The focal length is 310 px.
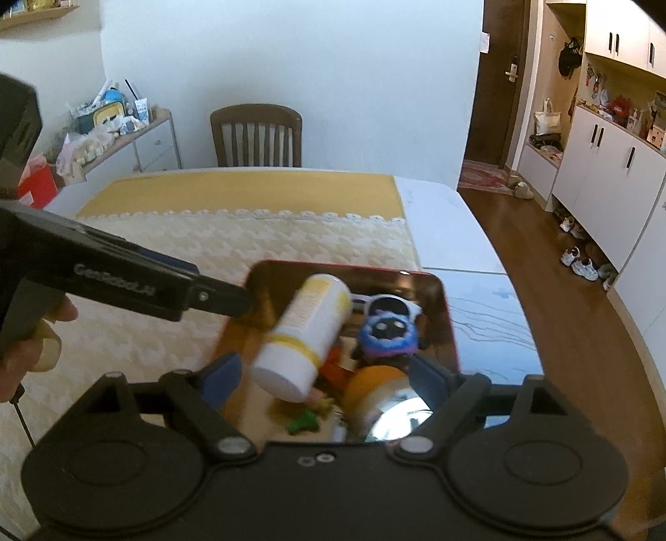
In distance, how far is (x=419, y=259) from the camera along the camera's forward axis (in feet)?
1.30

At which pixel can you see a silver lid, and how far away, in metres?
(399,418), 0.173 metres

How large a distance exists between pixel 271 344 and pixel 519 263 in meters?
1.79

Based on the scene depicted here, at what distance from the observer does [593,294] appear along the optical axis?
136.5 cm

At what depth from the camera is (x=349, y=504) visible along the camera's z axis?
0.137 feet

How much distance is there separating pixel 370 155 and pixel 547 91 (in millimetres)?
2245

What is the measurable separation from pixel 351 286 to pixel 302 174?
0.35m

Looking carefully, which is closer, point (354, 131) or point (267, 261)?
point (267, 261)

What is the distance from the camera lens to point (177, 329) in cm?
30.4

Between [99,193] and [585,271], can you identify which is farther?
[585,271]

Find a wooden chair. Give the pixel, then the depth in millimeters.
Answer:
(256, 135), 1132 millimeters

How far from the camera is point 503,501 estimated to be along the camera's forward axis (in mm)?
36

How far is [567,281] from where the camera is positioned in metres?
1.45

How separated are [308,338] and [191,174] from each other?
0.54 metres

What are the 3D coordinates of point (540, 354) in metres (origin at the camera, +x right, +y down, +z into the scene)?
(0.939, 0.307, 1.106)

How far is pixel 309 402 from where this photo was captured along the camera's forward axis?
0.24m

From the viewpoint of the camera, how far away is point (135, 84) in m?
0.96

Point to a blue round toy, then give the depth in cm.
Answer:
(389,335), 23.6 cm

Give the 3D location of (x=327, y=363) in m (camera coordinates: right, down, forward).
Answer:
(0.000, 0.063, 0.241)

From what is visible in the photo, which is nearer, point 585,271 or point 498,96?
point 585,271

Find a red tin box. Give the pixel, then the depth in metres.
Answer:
(447, 328), 0.237 metres
